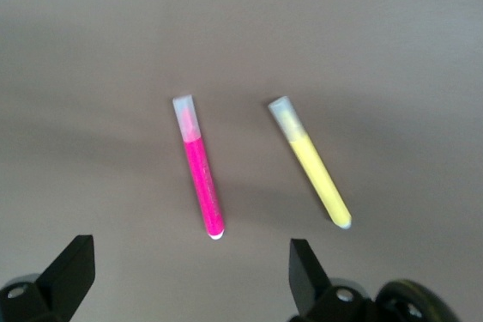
I want to know the distance between the gripper fingertips and the magenta-pink pen at (x=184, y=109).
I estimate 4.9 inches.
